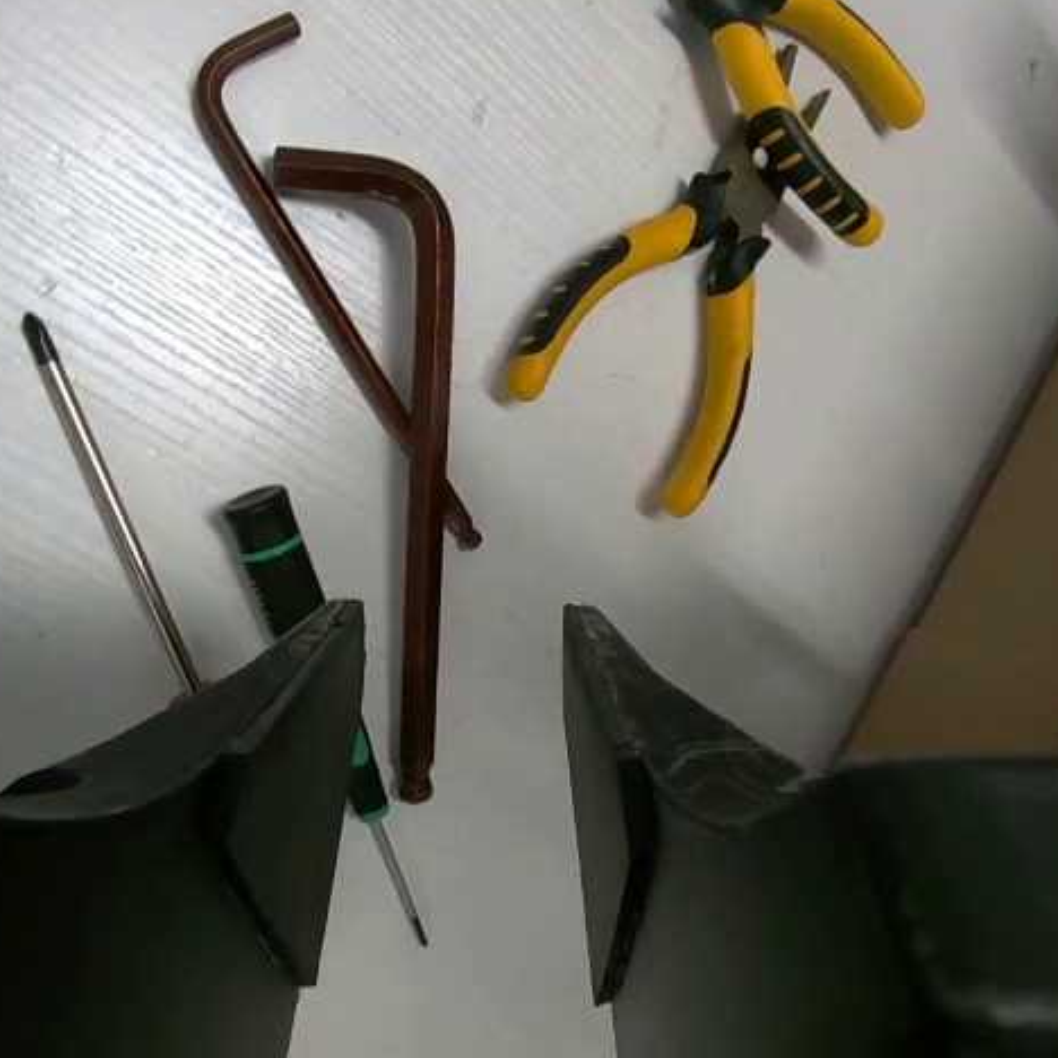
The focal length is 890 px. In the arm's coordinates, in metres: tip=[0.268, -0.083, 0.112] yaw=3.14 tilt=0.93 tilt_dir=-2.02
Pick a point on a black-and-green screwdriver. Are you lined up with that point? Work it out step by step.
Black-and-green screwdriver: at (274, 554)
Spot straight below the gripper: (302, 565)
Gap right in the picture ≈ -0.007 m
Gap up in the picture ≈ 0.003 m
Picture right, in the arm's axes = (cos(yaw), sin(yaw)) = (cos(3.14), sin(3.14)) = (-1.000, 0.002)
Picture up, in the arm's axes = (-sin(yaw), cos(yaw)) = (-0.002, -1.000)
Move = gap right × picture right + gap up × picture up = -0.007 × (-1.000, 0.002) + 0.003 × (-0.002, -1.000) = (0.007, -0.003) m
Goal = tip + move = (0.268, -0.083) + (0.007, -0.003) = (0.275, -0.086) m
Length of the move = √(0.007² + (-0.003)²) = 0.008 m
Lined up (within 0.02 m)? 0.008 < 0.02, so yes
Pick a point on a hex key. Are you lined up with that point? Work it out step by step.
Hex key: at (279, 30)
Spot straight below the gripper: (302, 565)
Gap right in the picture ≈ -0.002 m
Gap up in the picture ≈ 0.133 m
Picture right, in the arm's axes = (cos(yaw), sin(yaw)) = (cos(3.14), sin(3.14)) = (-1.000, 0.002)
Picture up, in the arm's axes = (-sin(yaw), cos(yaw)) = (-0.002, -1.000)
Move = gap right × picture right + gap up × picture up = -0.002 × (-1.000, 0.002) + 0.133 × (-0.002, -1.000) = (0.002, -0.133) m
Goal = tip + move = (0.268, -0.083) + (0.002, -0.133) = (0.270, -0.216) m
Length of the move = √(0.002² + (-0.133)²) = 0.133 m
Lined up (within 0.02 m)? 0.133 ≥ 0.02, so no
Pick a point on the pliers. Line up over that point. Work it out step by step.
Pliers: at (726, 204)
Spot straight below the gripper: (302, 565)
Gap right in the picture ≈ 0.138 m
Gap up in the picture ≈ 0.106 m
Picture right, in the arm's axes = (cos(yaw), sin(yaw)) = (cos(3.14), sin(3.14)) = (-1.000, 0.002)
Picture up, in the arm's axes = (-sin(yaw), cos(yaw)) = (-0.002, -1.000)
Move = gap right × picture right + gap up × picture up = 0.138 × (-1.000, 0.002) + 0.106 × (-0.002, -1.000) = (-0.138, -0.106) m
Goal = tip + move = (0.268, -0.083) + (-0.138, -0.106) = (0.130, -0.189) m
Length of the move = √((-0.138)² + (-0.106)²) = 0.174 m
Lined up before the move (within 0.02 m)? 0.174 ≥ 0.02, so no
